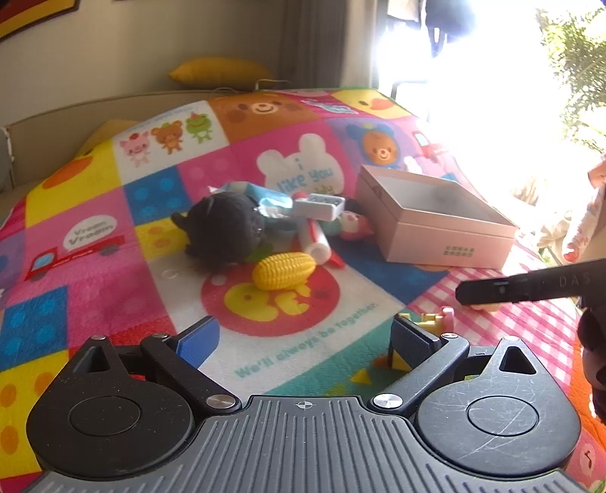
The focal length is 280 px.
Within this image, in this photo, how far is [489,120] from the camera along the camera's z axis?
1.711m

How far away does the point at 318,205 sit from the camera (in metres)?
0.305

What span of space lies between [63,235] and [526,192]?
2080 mm

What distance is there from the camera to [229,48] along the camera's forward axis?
100.9 cm

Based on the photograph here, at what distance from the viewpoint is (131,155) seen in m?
0.390

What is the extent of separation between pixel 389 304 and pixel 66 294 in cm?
32.8

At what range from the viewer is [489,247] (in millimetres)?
323

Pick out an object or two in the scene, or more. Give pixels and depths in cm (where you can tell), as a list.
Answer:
- open pink box (435, 220): 30.0 cm
- black plush cat (224, 231): 24.8 cm
- yellow toy corn (284, 270): 25.1 cm
- cupcake toy (432, 321)

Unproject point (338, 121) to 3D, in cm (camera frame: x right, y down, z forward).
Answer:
(6.9, -25.8, 52.7)

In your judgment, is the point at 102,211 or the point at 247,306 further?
the point at 102,211

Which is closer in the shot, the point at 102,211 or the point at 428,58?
the point at 102,211

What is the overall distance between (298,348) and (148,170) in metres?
0.372

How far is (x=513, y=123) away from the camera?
1.439 metres

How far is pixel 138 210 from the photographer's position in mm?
368

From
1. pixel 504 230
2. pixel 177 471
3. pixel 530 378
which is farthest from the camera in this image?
pixel 504 230

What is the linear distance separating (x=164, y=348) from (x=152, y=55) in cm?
134.5

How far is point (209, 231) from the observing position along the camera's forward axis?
0.825 feet

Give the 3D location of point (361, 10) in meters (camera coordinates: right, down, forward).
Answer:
(0.170, -0.706, 0.598)
